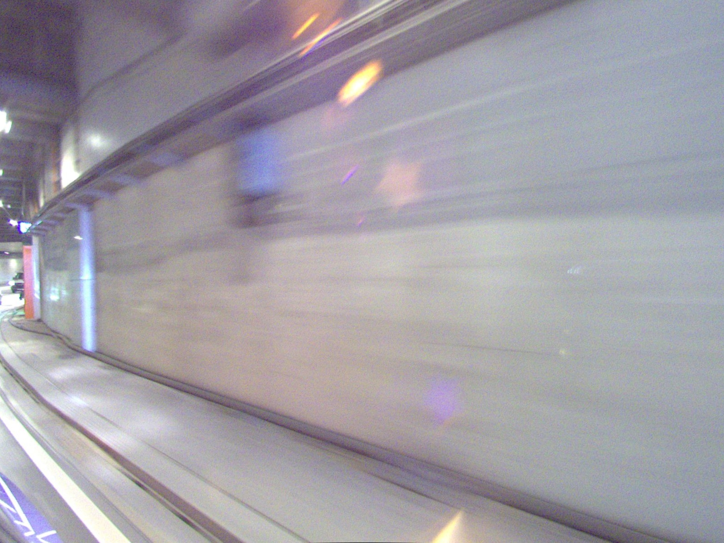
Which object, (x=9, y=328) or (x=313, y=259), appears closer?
(x=313, y=259)

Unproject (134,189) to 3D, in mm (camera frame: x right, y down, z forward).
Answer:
(-3505, -1223, 6981)

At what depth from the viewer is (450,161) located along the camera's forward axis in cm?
301

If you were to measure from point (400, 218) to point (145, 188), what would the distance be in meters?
4.80

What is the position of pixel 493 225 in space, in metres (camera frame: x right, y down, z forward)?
(0.83, -0.28, 2.82)

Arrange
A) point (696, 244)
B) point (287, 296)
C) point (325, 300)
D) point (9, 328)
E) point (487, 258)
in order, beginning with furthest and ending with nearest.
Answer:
point (9, 328) > point (287, 296) > point (325, 300) > point (487, 258) > point (696, 244)

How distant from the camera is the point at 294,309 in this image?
419 centimetres

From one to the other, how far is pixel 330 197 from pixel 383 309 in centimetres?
107

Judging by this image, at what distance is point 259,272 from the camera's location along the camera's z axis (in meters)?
4.55

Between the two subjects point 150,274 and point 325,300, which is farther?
point 150,274

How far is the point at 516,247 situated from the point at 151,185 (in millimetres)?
5539

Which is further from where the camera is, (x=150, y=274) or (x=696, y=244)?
(x=150, y=274)

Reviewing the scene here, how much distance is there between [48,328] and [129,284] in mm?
8836

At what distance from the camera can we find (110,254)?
313 inches

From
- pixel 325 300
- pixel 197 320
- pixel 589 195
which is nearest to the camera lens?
pixel 589 195

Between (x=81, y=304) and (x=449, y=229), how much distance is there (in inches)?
343

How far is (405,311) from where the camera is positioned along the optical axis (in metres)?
3.28

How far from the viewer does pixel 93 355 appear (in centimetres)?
844

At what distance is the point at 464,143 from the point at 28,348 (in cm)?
1070

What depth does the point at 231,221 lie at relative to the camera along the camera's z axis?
4.91 metres

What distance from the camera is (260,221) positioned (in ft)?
14.6

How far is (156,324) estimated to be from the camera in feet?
20.9

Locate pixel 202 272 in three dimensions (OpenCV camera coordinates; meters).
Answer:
(-1.90, 0.01, 5.39)
